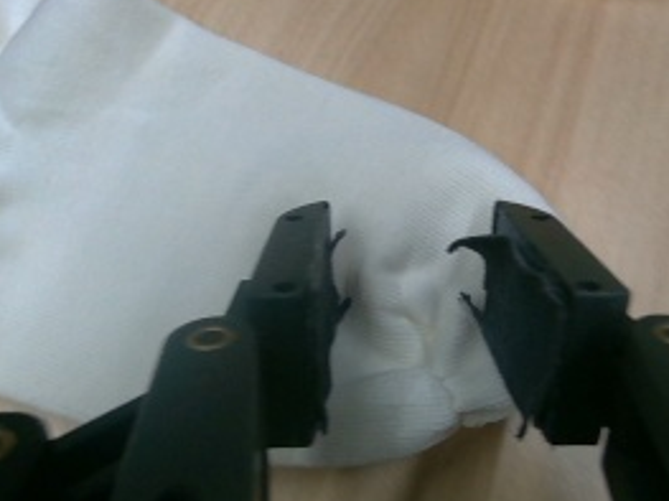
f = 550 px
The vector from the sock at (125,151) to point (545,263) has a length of 3.7 inches.
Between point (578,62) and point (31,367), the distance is 5.3 inches.
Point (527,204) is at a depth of 4.0 inches.
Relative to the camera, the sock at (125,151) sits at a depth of 5.0 inches.
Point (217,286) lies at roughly 4.1 inches from the camera.
